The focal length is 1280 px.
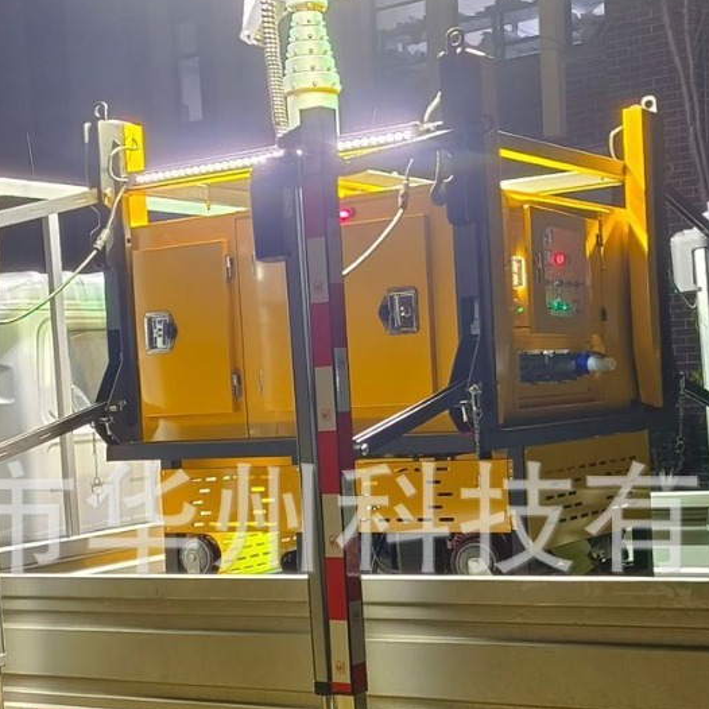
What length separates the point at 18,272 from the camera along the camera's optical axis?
5.55 metres

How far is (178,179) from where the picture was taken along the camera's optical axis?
16.3 ft

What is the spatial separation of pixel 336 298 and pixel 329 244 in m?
0.14

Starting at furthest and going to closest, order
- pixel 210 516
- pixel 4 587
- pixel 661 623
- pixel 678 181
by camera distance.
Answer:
pixel 678 181 → pixel 210 516 → pixel 4 587 → pixel 661 623

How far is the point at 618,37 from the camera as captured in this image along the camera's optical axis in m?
13.1

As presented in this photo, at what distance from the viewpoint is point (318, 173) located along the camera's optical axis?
334 centimetres

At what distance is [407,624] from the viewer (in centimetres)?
333

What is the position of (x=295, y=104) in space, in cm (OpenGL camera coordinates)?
(-16, 68, -347)

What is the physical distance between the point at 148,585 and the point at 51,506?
1.65 m

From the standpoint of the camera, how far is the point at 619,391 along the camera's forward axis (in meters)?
5.25

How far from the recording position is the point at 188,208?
5548 millimetres

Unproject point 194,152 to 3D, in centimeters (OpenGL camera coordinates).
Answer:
(-236, 299, -1900)

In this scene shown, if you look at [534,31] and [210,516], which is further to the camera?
[534,31]

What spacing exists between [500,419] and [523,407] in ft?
0.62

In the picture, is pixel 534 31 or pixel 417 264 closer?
pixel 417 264

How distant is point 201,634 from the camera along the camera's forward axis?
375 centimetres

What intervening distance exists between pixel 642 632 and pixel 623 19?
11.1 m

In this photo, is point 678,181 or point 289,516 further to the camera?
point 678,181

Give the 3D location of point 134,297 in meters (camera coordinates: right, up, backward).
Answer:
(-0.88, 0.23, -5.14)

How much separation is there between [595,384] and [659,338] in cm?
49

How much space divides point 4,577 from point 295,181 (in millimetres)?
1740

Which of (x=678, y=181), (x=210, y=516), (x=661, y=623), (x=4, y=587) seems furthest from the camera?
(x=678, y=181)

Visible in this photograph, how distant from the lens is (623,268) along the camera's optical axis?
5.36 metres
